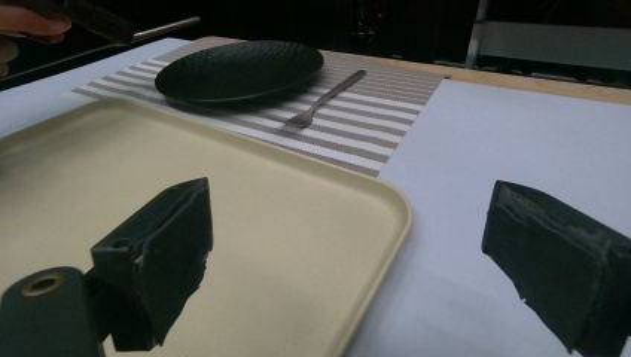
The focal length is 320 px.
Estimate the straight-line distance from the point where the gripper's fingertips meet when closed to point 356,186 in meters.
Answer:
0.12

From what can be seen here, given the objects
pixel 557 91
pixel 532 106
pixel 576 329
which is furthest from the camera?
pixel 557 91

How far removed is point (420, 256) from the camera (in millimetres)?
191

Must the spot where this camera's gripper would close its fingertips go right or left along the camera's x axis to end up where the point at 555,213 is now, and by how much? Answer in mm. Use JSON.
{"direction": "right", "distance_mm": 45}

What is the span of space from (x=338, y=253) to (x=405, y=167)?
10.3 centimetres

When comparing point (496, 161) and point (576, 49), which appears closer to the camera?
point (496, 161)

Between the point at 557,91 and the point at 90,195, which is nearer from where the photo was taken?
the point at 90,195

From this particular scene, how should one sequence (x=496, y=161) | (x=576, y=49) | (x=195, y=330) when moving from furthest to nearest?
(x=576, y=49), (x=496, y=161), (x=195, y=330)

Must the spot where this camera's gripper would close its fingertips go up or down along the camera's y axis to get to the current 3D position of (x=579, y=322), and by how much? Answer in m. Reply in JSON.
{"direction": "down", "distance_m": 0.020}

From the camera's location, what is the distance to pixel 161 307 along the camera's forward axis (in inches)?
2.62

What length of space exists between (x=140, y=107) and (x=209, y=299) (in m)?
0.27

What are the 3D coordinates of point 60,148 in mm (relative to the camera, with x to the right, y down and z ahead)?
(-247, -30, 312)

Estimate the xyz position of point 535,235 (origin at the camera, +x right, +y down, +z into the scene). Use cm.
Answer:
(5.1, 1.3, 7.4)

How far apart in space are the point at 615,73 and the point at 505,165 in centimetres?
171.6

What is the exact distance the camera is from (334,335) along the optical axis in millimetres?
156

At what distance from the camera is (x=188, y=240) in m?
0.07

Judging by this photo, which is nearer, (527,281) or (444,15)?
(527,281)

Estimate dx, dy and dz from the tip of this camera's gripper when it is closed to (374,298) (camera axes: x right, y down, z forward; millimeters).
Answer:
(23, 56, 60)

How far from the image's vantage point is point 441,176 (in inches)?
9.75

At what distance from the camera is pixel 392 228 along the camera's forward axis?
20.5 centimetres

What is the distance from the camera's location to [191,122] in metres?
0.32

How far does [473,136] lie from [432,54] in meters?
1.49

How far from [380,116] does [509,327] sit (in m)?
0.22

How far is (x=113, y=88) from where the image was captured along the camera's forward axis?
1.435ft

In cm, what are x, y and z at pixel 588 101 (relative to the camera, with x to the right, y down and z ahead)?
(27.7, -7.8, 32.3)

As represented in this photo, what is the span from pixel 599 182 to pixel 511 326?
0.15 m

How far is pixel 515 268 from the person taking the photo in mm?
82
